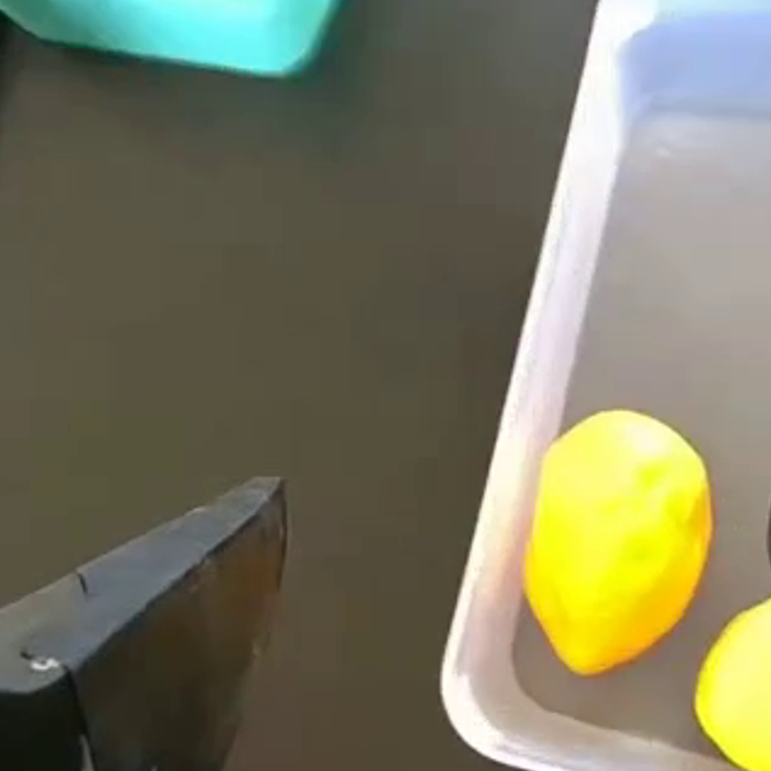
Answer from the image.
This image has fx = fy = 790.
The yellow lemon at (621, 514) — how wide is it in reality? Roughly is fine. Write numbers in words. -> five centimetres
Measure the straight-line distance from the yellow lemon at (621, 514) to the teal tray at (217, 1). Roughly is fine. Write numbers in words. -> twenty-six centimetres
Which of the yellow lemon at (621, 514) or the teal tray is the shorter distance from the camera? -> the yellow lemon
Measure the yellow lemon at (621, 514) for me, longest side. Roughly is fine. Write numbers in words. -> eight centimetres
